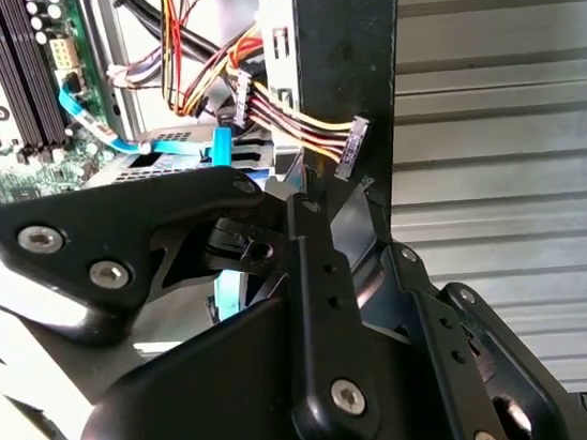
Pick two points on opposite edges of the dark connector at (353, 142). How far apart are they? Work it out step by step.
True size ≈ 2.7 cm
Opposite edges: (341, 179), (363, 117)
Size in pixels = √((363 - 341)² + (179 - 117)²) = 66 px
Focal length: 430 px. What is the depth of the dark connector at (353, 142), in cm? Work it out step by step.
Depth = focal length · true size / size in pixels = 430 · 2.7 / 66 = 17.6 cm
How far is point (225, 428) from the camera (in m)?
0.060
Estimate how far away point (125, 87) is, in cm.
32.2
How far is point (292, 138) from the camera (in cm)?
17.9
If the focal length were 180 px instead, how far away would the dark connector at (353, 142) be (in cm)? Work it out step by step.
Depth = focal length · true size / size in pixels = 180 · 2.7 / 66 = 7.4 cm
